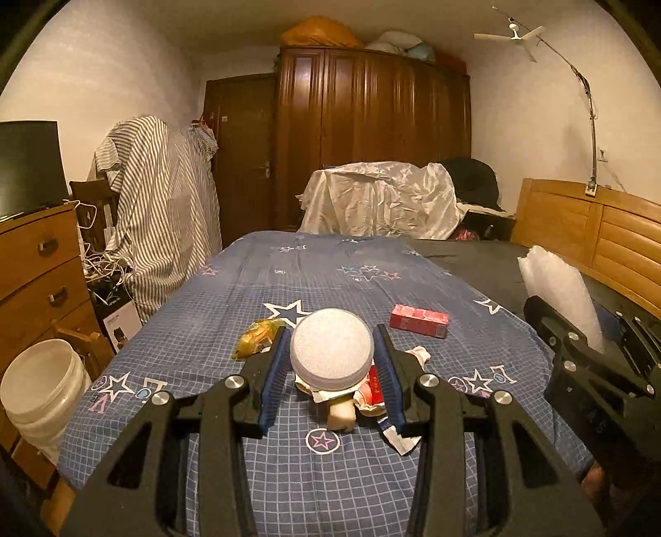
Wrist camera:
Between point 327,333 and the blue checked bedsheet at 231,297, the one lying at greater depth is the blue checked bedsheet at 231,297.
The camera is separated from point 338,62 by 1650 millimetres.
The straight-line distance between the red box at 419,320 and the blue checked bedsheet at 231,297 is 435 millimetres.
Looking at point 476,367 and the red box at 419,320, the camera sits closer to point 476,367.
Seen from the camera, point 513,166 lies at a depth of 1469 millimetres.
